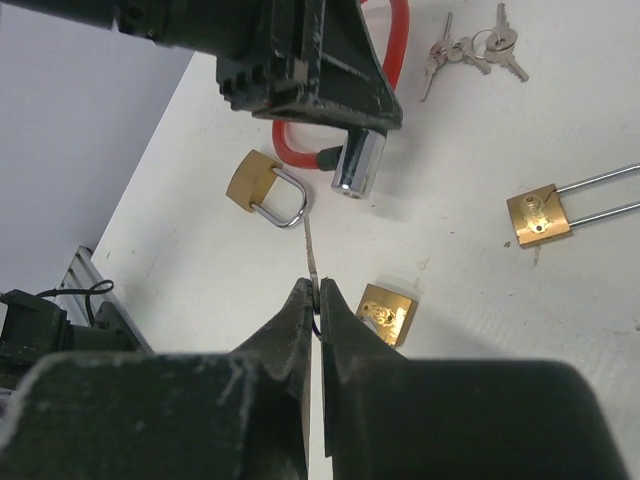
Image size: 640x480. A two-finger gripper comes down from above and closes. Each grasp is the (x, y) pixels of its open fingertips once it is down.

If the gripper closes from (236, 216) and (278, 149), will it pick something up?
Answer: Yes

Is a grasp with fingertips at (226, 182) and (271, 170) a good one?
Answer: No

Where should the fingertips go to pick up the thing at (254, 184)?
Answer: [[243, 226], [282, 147]]

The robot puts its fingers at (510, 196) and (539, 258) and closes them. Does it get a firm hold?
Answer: Yes

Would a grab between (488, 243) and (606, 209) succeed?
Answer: Yes

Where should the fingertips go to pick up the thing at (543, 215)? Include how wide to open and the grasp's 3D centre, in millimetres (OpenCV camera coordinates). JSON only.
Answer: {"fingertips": [[496, 231], [589, 204]], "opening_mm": 48, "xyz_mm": [123, -13, 216]}

